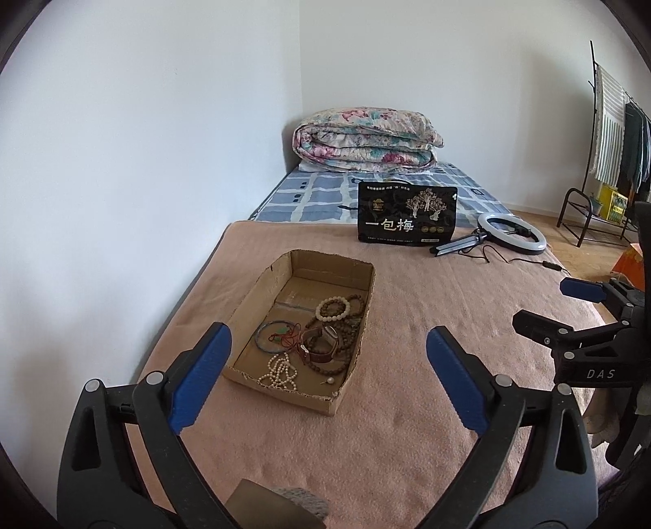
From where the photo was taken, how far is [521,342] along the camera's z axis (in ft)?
1.049

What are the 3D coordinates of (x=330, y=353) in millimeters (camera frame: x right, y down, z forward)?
(5, 128, 314)

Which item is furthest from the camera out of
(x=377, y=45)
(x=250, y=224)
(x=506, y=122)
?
(x=506, y=122)

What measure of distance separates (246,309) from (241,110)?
61.5cm

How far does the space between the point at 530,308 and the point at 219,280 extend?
651mm

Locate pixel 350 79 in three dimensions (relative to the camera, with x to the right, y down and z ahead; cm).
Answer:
(15.0, -112.0, 130.8)

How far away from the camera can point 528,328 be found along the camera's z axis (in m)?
0.130

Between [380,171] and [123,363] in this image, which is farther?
[380,171]

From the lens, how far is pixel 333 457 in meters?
0.220

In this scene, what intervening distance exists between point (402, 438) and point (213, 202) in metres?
0.611

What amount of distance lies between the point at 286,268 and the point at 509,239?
59.2cm

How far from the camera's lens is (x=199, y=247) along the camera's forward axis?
1.701ft

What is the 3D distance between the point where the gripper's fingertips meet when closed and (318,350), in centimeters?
23.3

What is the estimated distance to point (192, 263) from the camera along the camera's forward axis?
19.35 inches

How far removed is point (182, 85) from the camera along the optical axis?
357 mm

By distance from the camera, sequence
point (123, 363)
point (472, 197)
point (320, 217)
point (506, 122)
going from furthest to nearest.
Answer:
point (506, 122), point (472, 197), point (320, 217), point (123, 363)

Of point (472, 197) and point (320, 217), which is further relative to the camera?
point (472, 197)

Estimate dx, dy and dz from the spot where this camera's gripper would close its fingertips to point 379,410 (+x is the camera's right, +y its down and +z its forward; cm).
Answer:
(6.7, 15.9, 13.7)

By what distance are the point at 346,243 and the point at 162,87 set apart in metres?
0.533

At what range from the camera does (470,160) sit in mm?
1500

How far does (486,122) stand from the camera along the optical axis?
1.322 meters

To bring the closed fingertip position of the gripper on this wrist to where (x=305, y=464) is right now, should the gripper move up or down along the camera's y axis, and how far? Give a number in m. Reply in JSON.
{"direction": "down", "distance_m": 0.201}

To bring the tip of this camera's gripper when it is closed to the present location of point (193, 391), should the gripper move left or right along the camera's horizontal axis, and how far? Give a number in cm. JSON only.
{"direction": "left", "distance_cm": 4.9}

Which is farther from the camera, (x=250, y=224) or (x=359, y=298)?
(x=250, y=224)

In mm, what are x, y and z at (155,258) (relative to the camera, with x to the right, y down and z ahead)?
(-305, 3, 373)

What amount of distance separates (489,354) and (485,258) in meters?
0.293

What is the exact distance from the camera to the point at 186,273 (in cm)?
46.9
